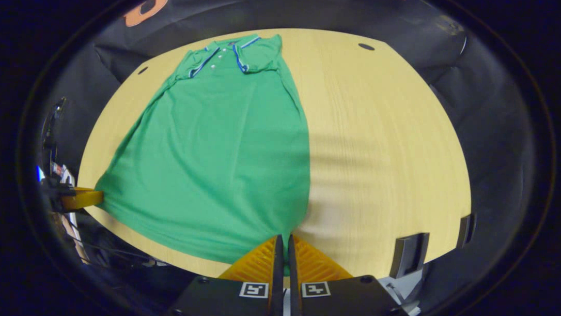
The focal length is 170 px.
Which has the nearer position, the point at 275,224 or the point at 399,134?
the point at 275,224

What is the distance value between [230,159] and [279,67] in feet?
0.748

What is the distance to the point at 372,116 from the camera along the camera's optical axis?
238mm

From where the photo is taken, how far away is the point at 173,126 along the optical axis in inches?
9.79

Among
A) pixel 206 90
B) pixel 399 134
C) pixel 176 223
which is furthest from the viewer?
pixel 206 90

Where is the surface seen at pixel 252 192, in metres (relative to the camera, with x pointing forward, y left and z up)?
(0.198, 0.034, -0.047)

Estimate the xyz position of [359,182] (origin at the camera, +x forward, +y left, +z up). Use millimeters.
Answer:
(197, -103, -35)

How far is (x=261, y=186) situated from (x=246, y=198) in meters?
0.024

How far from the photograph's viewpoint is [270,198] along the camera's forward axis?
0.194 meters

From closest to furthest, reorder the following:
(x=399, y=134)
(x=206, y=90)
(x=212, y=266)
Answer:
1. (x=212, y=266)
2. (x=399, y=134)
3. (x=206, y=90)

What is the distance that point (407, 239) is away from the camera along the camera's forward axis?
0.459 feet

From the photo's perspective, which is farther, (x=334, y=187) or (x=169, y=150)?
(x=169, y=150)

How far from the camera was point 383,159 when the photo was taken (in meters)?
0.207

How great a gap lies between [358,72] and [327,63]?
0.070m

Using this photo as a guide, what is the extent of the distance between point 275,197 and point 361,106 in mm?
217

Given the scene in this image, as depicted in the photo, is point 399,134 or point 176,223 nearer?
point 176,223

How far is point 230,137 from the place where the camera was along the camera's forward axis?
23.4cm

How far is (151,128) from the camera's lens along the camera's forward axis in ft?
0.827

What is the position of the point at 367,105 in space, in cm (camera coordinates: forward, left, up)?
(24.8, -14.9, 10.6)

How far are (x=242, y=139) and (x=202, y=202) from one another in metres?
0.112

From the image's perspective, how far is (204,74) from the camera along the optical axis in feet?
1.009

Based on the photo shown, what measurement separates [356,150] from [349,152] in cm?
1.1

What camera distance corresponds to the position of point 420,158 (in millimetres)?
202
